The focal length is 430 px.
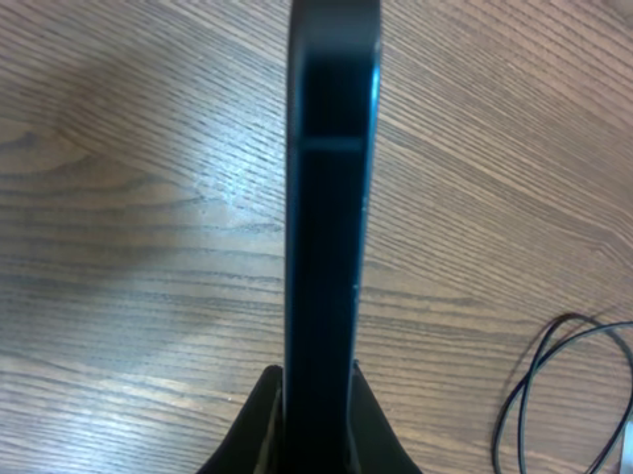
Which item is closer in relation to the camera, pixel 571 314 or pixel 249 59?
pixel 249 59

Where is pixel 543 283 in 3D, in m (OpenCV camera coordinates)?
(0.198, 0.041, 0.382)

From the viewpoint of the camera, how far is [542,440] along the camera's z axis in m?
0.426

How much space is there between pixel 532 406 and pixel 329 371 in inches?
16.74

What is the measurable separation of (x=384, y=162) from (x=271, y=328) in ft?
0.453

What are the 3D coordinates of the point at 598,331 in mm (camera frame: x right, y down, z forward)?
(265, 89, 414)

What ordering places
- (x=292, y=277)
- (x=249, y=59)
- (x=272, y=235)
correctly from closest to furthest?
(x=292, y=277), (x=249, y=59), (x=272, y=235)

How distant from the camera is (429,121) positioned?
306 mm

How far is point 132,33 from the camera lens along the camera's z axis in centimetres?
22.6

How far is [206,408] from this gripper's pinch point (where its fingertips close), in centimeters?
21.8

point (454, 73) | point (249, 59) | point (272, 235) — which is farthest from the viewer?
point (454, 73)

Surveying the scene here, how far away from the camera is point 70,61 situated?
0.713 ft

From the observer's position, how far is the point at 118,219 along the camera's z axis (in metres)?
0.241

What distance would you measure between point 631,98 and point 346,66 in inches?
17.12

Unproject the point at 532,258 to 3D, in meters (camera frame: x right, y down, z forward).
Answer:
(0.182, 0.018, 0.370)

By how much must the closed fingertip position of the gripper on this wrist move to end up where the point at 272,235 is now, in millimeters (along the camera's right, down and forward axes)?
(-24, -35, 184)

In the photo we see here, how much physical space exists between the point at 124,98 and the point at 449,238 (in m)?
0.244

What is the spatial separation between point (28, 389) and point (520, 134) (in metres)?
0.380

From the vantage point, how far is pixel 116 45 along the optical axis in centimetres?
22.4

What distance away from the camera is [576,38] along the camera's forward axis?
0.341m

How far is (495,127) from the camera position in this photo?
1.078 ft

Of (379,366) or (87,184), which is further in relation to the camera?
(379,366)

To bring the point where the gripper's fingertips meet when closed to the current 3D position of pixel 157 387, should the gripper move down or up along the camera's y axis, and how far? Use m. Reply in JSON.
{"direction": "down", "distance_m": 0.063}

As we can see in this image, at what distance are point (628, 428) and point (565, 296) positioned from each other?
0.200 meters

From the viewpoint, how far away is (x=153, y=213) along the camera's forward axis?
24.8 cm

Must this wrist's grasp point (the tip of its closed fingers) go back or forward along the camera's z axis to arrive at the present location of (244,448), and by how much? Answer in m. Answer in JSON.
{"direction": "back", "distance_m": 0.034}
